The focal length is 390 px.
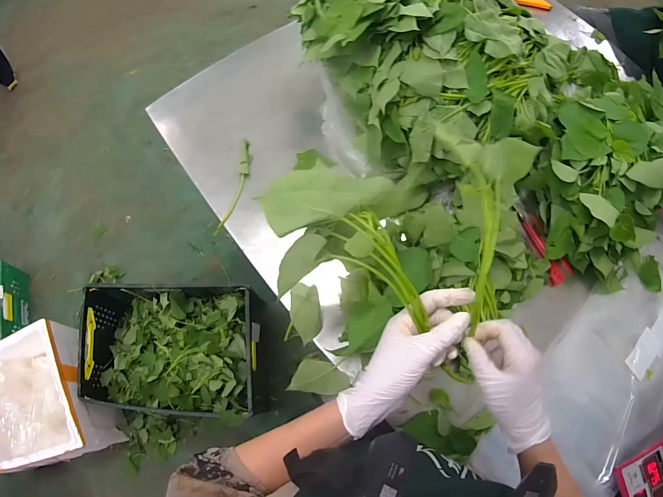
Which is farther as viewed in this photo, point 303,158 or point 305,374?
point 303,158

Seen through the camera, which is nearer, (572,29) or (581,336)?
(581,336)

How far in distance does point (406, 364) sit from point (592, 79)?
0.746m

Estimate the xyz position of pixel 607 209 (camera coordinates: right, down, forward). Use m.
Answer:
(0.358, -0.041, 0.408)

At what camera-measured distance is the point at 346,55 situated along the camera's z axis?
50.0cm

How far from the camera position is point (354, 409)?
31.8 cm

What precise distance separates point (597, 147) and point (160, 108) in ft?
2.520

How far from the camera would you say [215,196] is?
2.012 ft

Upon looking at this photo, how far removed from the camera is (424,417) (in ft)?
1.575

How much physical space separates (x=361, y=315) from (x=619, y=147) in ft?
1.465

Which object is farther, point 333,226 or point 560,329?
point 560,329

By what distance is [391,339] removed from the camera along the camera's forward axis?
34.1 centimetres

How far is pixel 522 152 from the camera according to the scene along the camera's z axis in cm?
32.7

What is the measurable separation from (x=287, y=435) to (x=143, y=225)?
53.54 inches

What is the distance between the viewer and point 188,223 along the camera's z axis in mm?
1475

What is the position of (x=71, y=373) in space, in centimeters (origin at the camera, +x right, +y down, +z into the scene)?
(-78.4, 40.3, 93.9)

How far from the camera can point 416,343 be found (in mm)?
324

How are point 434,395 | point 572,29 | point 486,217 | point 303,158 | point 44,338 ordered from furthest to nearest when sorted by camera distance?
point 44,338 → point 572,29 → point 303,158 → point 434,395 → point 486,217

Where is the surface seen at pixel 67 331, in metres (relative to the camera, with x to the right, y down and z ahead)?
(-0.833, 0.287, 0.998)

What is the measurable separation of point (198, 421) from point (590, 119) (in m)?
1.326

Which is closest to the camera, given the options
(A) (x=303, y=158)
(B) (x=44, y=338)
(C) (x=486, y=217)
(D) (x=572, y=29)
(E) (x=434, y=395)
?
(C) (x=486, y=217)

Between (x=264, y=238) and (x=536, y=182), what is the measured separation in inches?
17.33

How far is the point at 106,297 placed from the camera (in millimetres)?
1154
